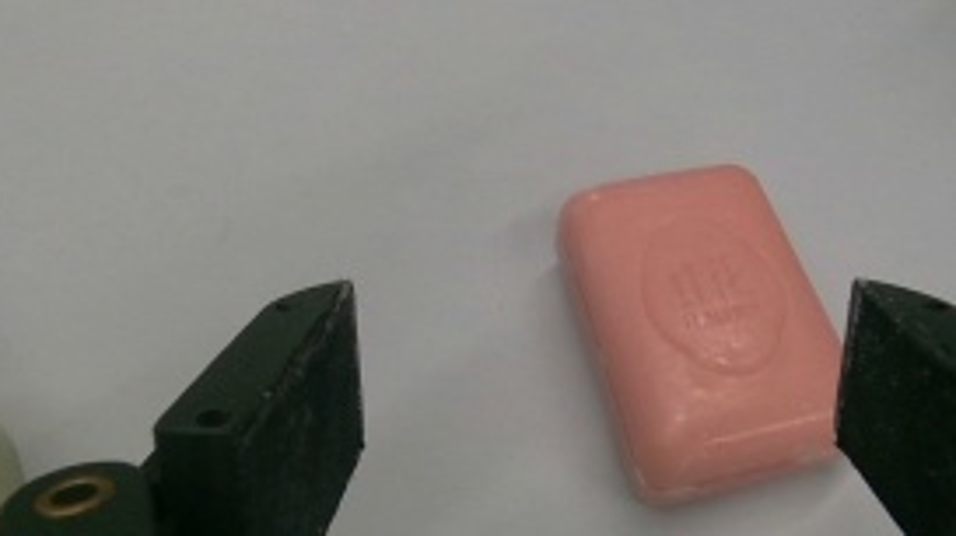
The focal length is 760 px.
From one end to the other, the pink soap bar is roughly 3 inches.
